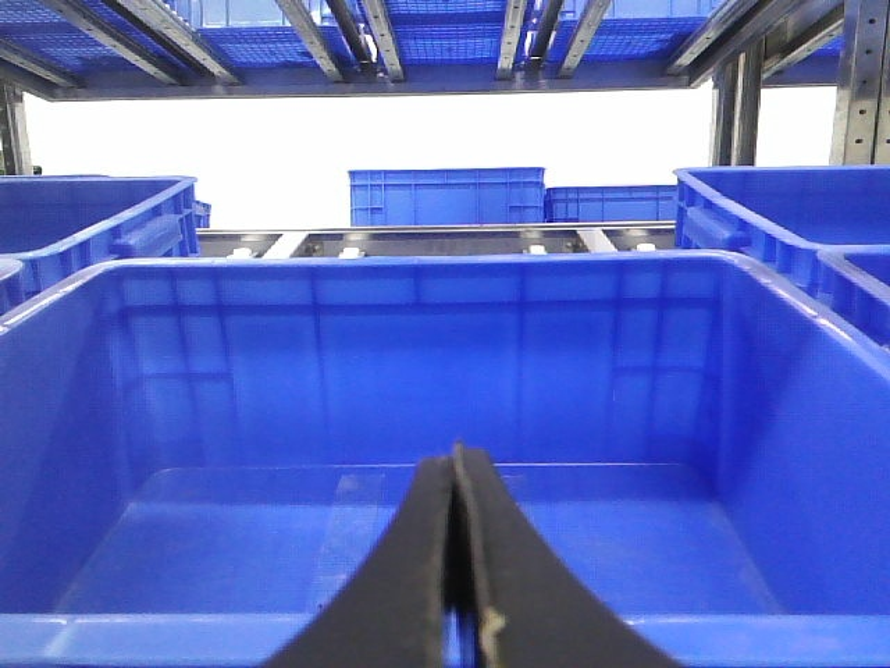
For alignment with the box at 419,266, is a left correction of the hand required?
yes

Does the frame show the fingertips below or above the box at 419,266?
below

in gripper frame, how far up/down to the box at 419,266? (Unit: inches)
down: 2.2 inches

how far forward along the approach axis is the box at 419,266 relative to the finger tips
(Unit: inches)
13.3 inches

